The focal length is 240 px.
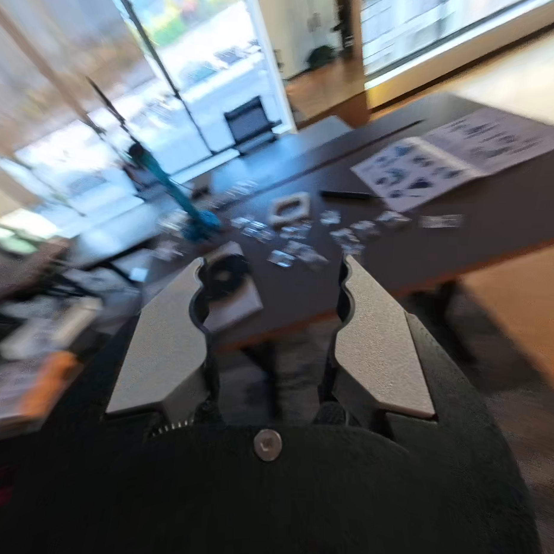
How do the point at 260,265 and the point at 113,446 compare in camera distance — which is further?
the point at 260,265

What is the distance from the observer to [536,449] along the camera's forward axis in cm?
97.4

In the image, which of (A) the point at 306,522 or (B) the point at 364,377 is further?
(B) the point at 364,377

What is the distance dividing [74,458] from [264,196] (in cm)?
88.3

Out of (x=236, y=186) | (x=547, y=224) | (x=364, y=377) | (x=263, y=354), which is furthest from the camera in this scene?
(x=263, y=354)

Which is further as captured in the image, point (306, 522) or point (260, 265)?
point (260, 265)

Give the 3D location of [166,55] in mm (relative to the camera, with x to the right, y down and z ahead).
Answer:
(-1314, -2636, 2840)

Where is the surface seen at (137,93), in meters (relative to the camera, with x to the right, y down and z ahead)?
(-1.779, -2.335, 3.032)

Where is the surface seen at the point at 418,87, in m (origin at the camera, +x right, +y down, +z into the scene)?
(1.923, -2.579, 3.278)

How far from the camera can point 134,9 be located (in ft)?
8.354

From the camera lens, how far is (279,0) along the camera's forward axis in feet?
7.369

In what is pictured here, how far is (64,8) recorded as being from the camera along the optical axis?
8.060 ft

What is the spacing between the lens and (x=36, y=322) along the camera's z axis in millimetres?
1396

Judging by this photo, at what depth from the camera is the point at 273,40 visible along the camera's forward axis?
8.015ft

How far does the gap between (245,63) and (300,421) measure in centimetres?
391.3

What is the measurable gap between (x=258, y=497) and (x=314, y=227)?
64.8cm

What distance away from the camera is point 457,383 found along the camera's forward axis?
0.066 meters

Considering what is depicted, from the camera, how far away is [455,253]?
18.22 inches

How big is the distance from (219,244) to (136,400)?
0.744m

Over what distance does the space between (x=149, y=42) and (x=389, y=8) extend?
282.3 centimetres

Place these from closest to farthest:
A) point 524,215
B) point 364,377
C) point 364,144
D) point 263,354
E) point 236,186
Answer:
point 364,377 → point 524,215 → point 364,144 → point 236,186 → point 263,354

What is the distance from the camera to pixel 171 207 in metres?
2.132

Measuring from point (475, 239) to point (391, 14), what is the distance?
4045 millimetres
